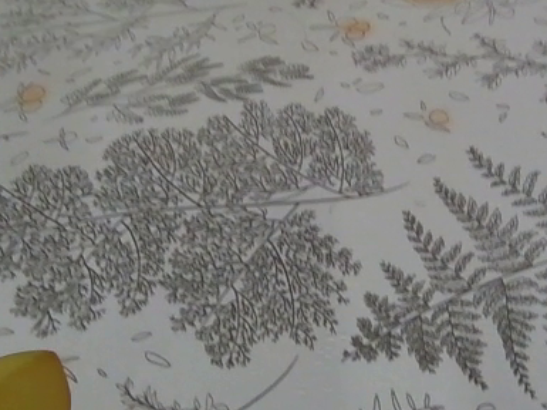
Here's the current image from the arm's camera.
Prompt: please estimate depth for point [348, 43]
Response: 24.3 centimeters

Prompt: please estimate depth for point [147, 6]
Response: 28.1 centimeters

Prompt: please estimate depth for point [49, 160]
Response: 22.8 centimeters

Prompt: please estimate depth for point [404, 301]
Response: 17.0 centimeters

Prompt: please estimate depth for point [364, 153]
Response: 20.6 centimeters

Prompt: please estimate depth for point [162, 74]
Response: 24.9 centimeters

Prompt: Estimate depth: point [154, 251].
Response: 19.6 centimeters

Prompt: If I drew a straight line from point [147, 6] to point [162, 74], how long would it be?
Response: 5.5 centimeters

